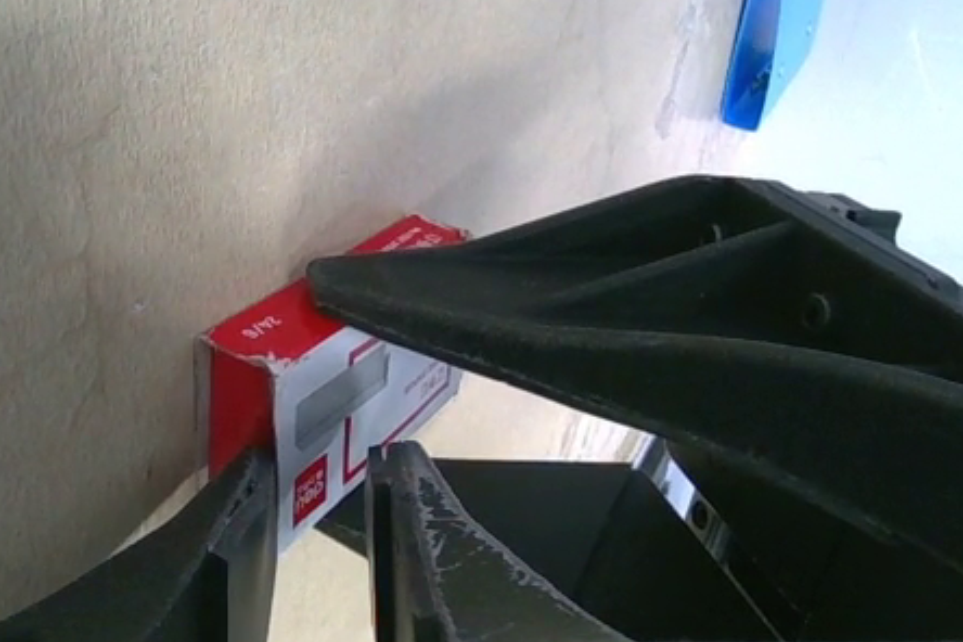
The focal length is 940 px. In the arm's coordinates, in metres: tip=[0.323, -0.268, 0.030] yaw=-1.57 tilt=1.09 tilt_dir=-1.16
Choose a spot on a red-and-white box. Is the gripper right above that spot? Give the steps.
Red-and-white box: pixel (322, 393)
Spot straight below the gripper: (336, 463)
Offset right in the picture ≈ 0.006 m
Offset up in the picture ≈ 0.008 m
Picture right, in the arm's axes = (cos(yaw), sin(yaw)) = (cos(-1.57), sin(-1.57)) = (0.001, -1.000)
Picture up, in the arm's axes = (-sin(yaw), cos(yaw)) = (1.000, 0.001)
Move = offset right × picture right + offset up × picture up = 0.006 × (0.001, -1.000) + 0.008 × (1.000, 0.001) = (0.008, -0.006) m
Target = tip + move = (0.323, -0.268) + (0.008, -0.006) = (0.331, -0.274) m
Length of the move = √(0.008² + (-0.006)²) = 0.010 m
Lined up (within 0.02 m)? 0.010 < 0.02, so yes
